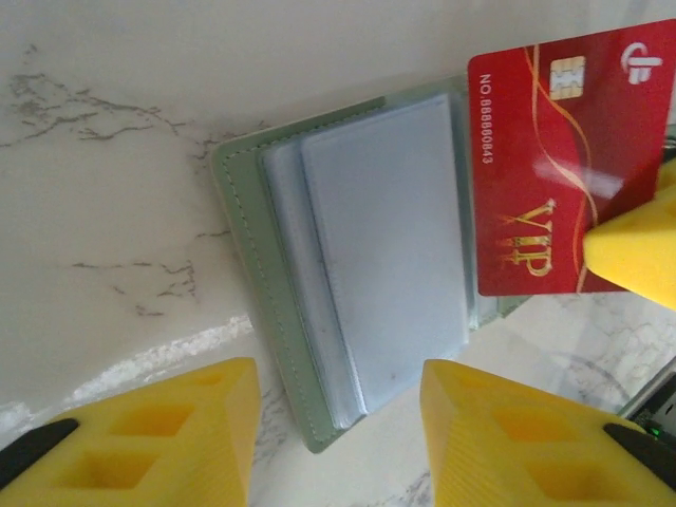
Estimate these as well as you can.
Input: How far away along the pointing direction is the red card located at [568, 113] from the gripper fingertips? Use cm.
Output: around 5.8cm
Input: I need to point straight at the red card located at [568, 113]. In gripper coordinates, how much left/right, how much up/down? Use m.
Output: right 0.066m, up 0.049m
